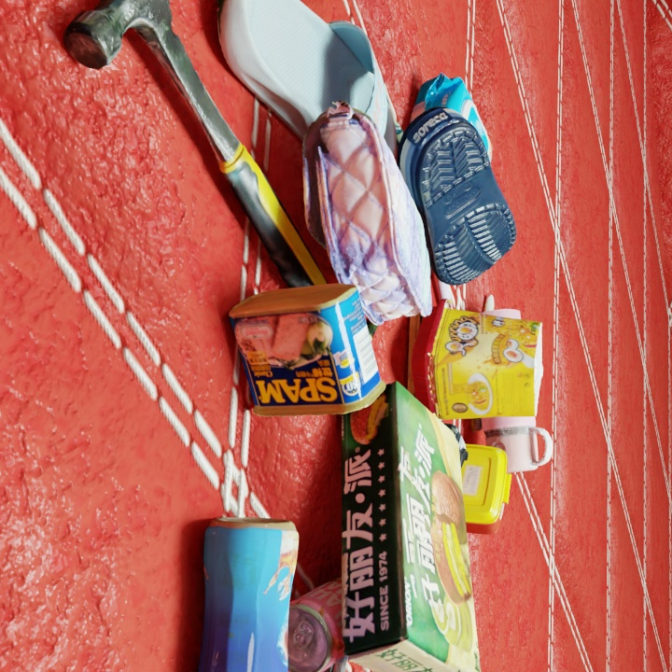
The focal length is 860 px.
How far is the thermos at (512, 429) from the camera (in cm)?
104.8
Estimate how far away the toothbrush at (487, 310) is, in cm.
110.6
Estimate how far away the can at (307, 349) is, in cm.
63.4
